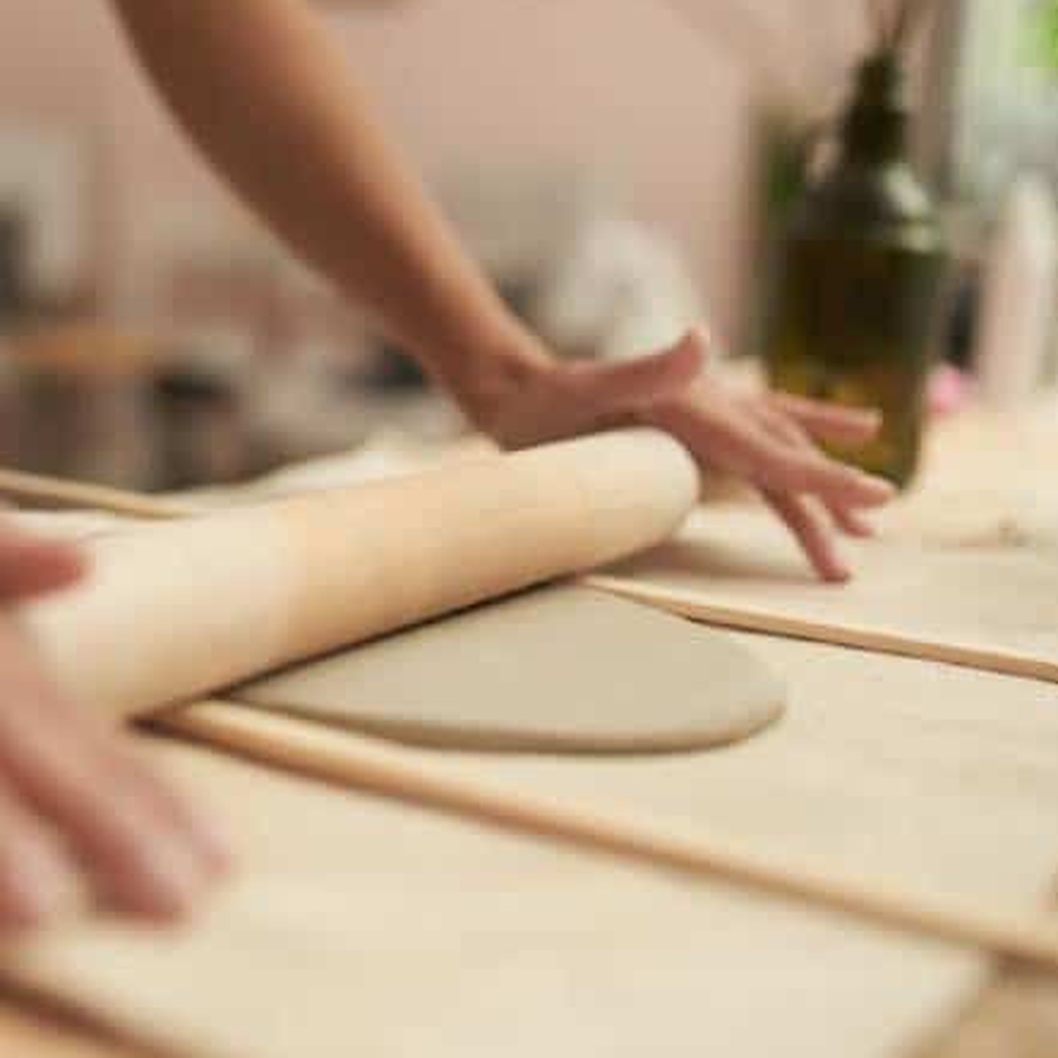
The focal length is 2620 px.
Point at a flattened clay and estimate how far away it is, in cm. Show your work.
Pixel: (538, 682)
Opposite edges: (231, 696), (778, 682)
Size in pixels = √((778 − 231)² + (696 − 682)²) = 547 px
True size ≈ 15.6 cm
Distance from the camera = focal length × true size / size in pixels = 2620 × 15.6 / 547 = 74.7 cm
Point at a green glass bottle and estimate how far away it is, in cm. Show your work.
Pixel: (864, 281)
Opposite edges: (864, 469), (869, 61)
Size in pixels = √((869 − 864)² + (469 − 61)²) = 408 px
True size ≈ 17.1 cm
Distance from the camera = focal length × true size / size in pixels = 2620 × 17.1 / 408 = 109.8 cm
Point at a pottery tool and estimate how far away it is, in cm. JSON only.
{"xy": [603, 584], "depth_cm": 86.6}
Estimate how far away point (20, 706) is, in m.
0.606
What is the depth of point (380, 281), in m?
0.997
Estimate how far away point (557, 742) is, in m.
0.709
